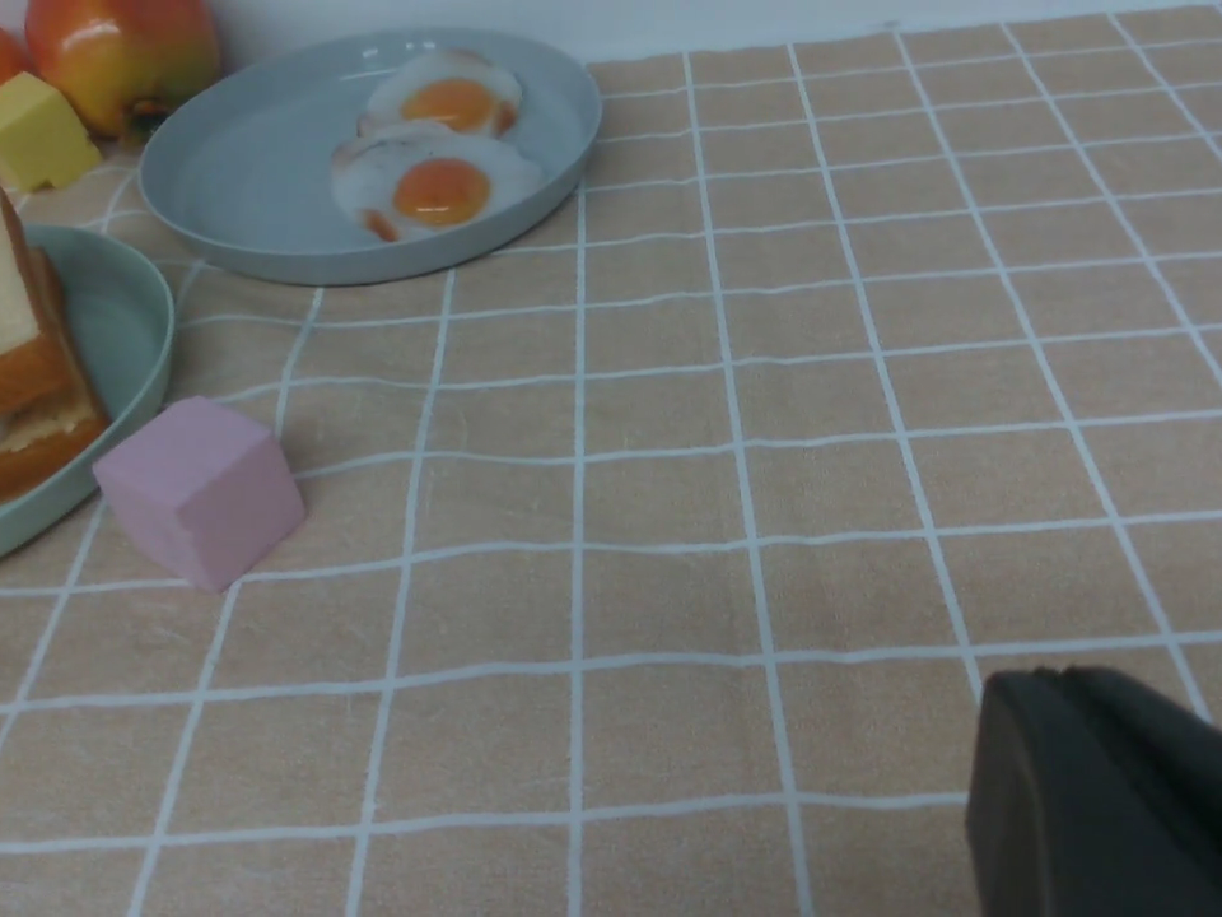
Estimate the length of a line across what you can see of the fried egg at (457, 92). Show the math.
Physical size ≈ 7.0 cm
Opposite edges: (373, 92), (522, 93)
Apparent size = √((522 − 373)² + (93 − 92)²) = 149 px
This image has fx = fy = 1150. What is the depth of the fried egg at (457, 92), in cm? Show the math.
Distance = focal length × physical size ÷ apparent size = 1150 × 7.0 ÷ 149 = 54.0 cm
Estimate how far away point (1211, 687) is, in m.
0.267
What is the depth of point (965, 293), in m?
0.385
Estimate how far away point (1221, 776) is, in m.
0.085
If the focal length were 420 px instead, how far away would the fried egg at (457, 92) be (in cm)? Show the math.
Distance = focal length × physical size ÷ apparent size = 420 × 7.0 ÷ 149 = 19.7 cm
